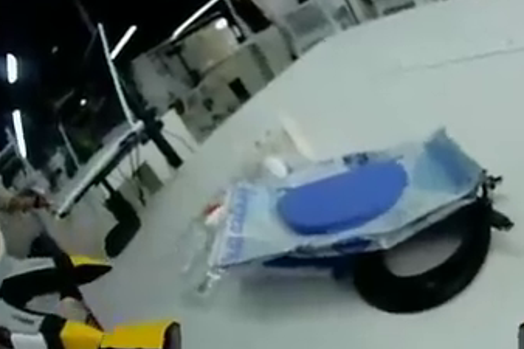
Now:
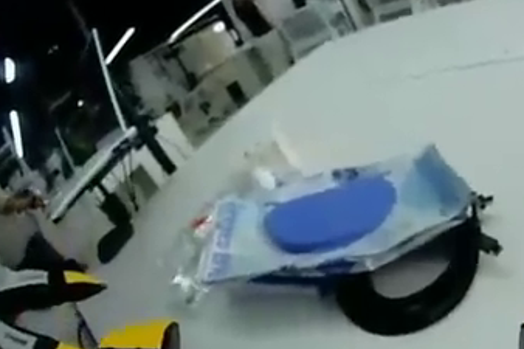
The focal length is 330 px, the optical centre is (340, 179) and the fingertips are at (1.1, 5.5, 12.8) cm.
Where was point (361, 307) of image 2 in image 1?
[375, 286]
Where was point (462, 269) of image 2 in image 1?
[474, 246]
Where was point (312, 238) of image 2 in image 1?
[325, 219]
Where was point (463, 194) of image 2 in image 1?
[474, 174]
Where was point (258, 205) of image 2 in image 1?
[269, 191]
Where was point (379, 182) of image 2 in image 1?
[390, 166]
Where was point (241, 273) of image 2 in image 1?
[255, 256]
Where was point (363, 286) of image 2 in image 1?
[377, 265]
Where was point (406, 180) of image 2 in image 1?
[417, 163]
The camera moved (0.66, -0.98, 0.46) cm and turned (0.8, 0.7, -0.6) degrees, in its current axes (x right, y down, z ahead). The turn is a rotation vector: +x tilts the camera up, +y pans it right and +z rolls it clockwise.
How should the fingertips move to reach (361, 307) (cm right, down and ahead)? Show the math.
In image 1: (375, 286)
Lens distortion: too large to triangulate
Depth by eye ≈ 21.2 cm
Right of the camera ≈ 1.4 cm
Down from the camera ≈ 8.7 cm
Offset = (right, down, depth) − fingertips = (1.4, 8.7, 21.2) − (1.1, 5.5, 12.8) = (0.3, 3.2, 8.4) cm
If I closed now, would that point be between the fingertips? no
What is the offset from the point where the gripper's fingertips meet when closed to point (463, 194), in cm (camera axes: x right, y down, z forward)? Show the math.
In image 1: (474, 174)
Lens distortion: too large to triangulate
Depth by eye ≈ 20.8 cm
Right of the camera ≈ 8.1 cm
Down from the camera ≈ 1.0 cm
Offset = (right, down, depth) − fingertips = (8.1, 1.0, 20.8) − (1.1, 5.5, 12.8) = (7.0, -4.5, 8.0) cm
If I closed now, would that point be between the fingertips? no
